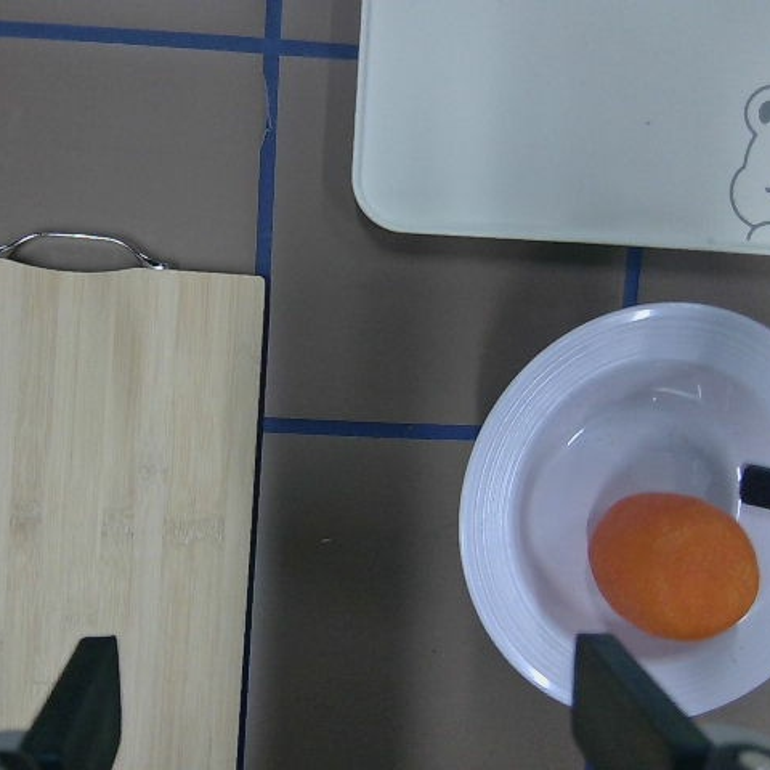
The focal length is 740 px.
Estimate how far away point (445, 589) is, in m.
0.494
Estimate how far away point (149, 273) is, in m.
0.470
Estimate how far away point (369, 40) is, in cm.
46.5
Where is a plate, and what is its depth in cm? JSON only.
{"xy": [656, 397], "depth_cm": 46.1}
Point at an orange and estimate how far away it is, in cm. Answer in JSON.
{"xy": [674, 565], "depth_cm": 41.5}
